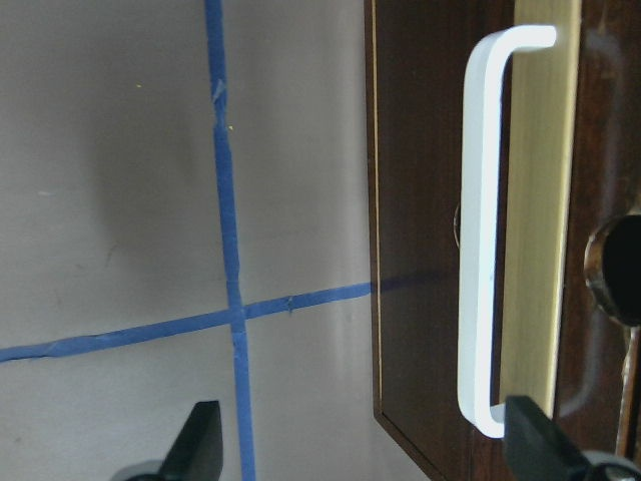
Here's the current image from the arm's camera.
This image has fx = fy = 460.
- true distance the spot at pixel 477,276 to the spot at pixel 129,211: 0.20 m.
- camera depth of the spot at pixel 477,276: 0.18 m.
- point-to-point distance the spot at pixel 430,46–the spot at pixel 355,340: 0.21 m.
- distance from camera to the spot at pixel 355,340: 0.35 m.
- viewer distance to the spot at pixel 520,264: 0.19 m.
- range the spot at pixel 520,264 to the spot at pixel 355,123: 0.17 m.
